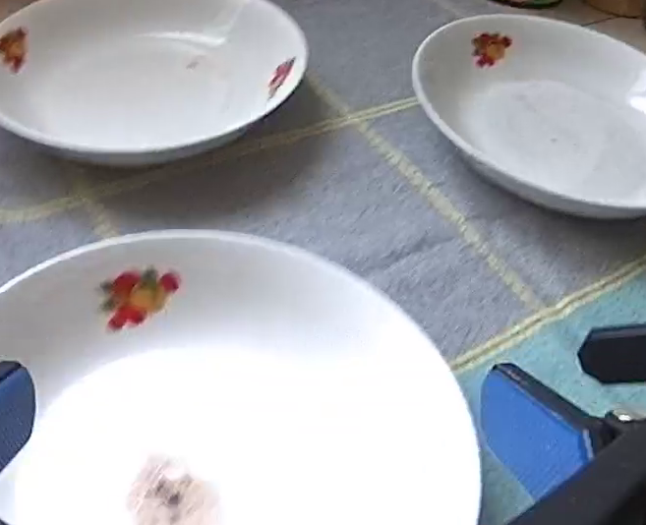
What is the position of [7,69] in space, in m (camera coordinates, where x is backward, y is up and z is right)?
(-0.367, 0.105, -0.173)

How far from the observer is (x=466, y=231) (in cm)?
33.7

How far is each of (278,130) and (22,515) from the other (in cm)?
23.6

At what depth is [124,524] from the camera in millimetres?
218

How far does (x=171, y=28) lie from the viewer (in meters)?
0.424

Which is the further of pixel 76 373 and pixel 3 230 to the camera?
pixel 3 230

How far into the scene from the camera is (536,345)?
29.4 centimetres

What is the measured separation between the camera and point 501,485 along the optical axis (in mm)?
248

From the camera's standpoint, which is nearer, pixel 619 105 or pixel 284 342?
pixel 284 342

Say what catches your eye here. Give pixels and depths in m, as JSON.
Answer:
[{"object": "stained plate", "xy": [207, 374], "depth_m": 0.264}]

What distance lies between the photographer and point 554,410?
121mm

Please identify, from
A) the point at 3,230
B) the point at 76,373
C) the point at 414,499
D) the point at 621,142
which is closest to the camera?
the point at 414,499

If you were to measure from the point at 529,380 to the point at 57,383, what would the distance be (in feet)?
0.578

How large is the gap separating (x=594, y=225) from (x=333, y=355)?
0.165 meters

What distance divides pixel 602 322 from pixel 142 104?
0.258m

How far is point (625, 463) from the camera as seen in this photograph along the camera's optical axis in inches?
3.35

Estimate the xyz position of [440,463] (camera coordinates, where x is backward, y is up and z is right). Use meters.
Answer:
(-0.227, -0.064, 0.038)

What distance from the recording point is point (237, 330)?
272mm
